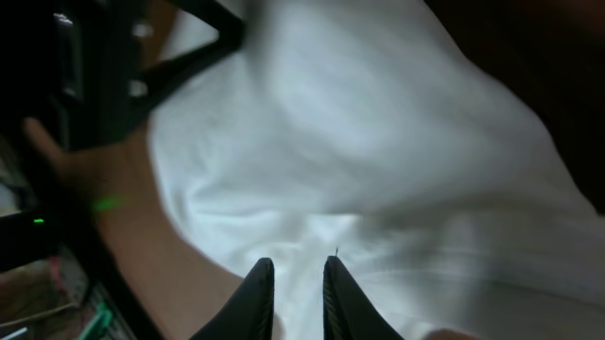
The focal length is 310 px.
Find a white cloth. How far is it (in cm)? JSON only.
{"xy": [345, 142], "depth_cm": 18.0}
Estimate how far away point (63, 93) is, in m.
0.105
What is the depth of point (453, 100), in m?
0.146
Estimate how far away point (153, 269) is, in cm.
31.4
